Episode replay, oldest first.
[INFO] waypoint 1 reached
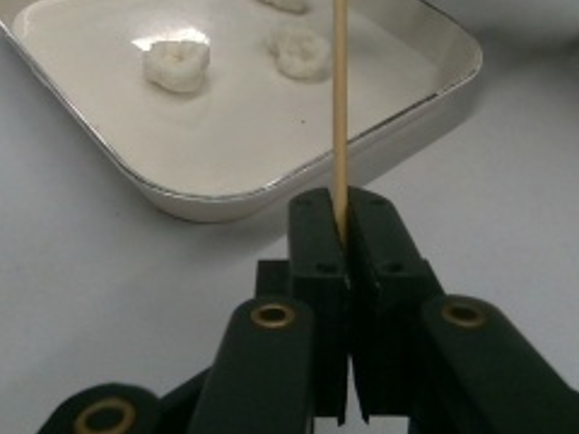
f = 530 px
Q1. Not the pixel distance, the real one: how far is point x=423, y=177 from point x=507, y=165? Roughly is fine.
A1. They're about 3 centimetres apart.

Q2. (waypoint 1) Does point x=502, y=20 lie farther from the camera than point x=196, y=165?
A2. yes

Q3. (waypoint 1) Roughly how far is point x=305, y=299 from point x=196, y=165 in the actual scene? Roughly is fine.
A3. Around 10 centimetres.

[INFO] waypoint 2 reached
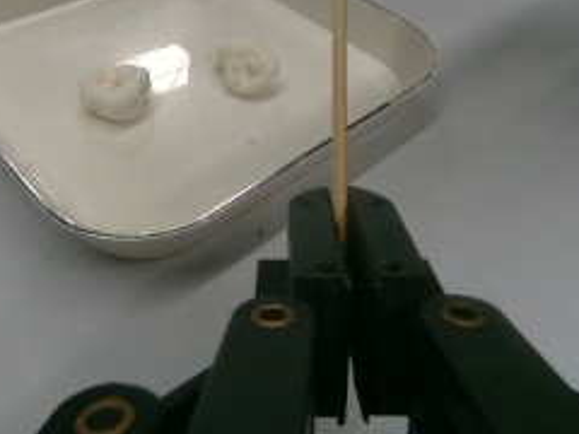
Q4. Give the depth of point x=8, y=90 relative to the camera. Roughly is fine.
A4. It's 18 centimetres away.

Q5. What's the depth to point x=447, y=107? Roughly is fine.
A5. I'd estimate 20 centimetres.

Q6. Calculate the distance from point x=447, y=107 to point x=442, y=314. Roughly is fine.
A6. Roughly 15 centimetres in a straight line.

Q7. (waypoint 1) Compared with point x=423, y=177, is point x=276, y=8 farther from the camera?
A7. yes

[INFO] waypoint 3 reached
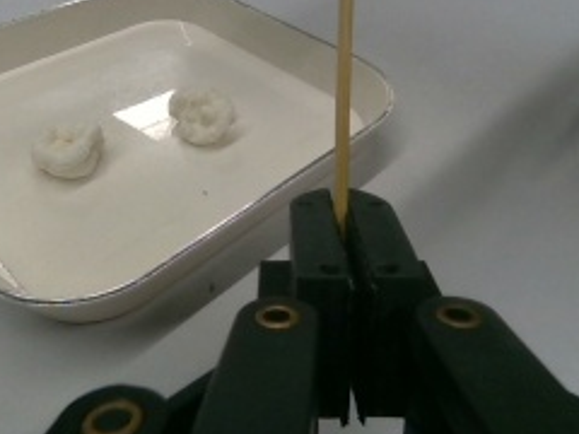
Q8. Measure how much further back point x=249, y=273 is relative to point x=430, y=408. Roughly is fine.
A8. Approximately 8 centimetres.

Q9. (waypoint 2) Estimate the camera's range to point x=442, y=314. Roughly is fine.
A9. 7 centimetres.

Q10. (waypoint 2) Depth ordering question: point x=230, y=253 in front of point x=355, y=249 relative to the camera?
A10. no

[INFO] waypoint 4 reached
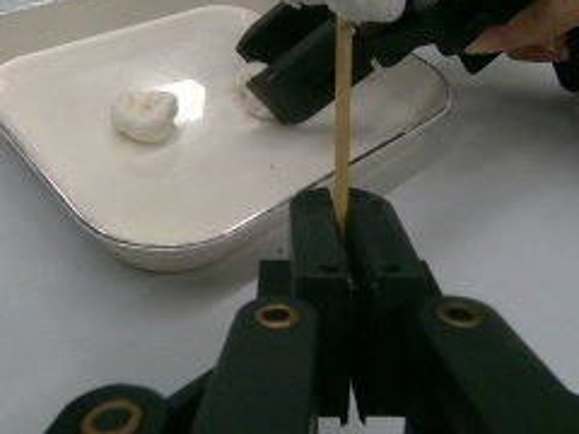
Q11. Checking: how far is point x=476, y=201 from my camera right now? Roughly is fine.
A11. Estimated at 18 centimetres.

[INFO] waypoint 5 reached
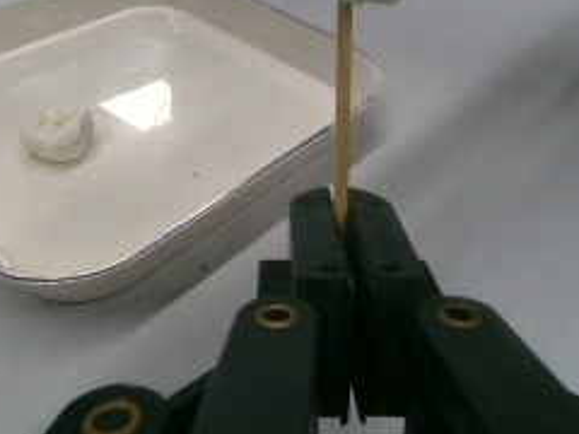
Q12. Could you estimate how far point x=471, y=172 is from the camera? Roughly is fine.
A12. Maybe 18 centimetres.

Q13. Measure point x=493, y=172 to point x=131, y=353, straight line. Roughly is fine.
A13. Best guess: 13 centimetres.

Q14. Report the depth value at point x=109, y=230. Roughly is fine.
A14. I'd say 16 centimetres.

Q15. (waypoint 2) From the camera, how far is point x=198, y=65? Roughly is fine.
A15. It's about 20 centimetres away.

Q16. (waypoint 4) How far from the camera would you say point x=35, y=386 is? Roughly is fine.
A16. About 12 centimetres from the camera.

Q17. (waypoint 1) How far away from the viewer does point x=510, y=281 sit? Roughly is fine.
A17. 16 centimetres.

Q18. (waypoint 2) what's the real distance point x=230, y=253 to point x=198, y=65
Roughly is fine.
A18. Straight line: 9 centimetres.

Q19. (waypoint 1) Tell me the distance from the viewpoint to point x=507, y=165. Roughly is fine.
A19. About 19 centimetres.

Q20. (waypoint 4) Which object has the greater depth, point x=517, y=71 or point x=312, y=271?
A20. Point x=517, y=71 is more distant.

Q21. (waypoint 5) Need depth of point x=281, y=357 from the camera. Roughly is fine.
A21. The camera is 6 centimetres from point x=281, y=357.

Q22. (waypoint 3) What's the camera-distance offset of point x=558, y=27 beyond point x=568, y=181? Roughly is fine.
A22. Point x=558, y=27 sits 9 centimetres further back.

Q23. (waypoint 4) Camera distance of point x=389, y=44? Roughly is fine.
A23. Maybe 17 centimetres.

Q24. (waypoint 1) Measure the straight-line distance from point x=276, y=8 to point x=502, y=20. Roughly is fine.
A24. Just about 12 centimetres.

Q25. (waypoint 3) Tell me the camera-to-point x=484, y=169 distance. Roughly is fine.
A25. I'd say 19 centimetres.

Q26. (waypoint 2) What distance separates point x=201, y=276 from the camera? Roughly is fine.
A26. I'd estimate 14 centimetres.

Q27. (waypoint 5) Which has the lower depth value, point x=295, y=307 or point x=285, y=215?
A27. I'd say point x=295, y=307.

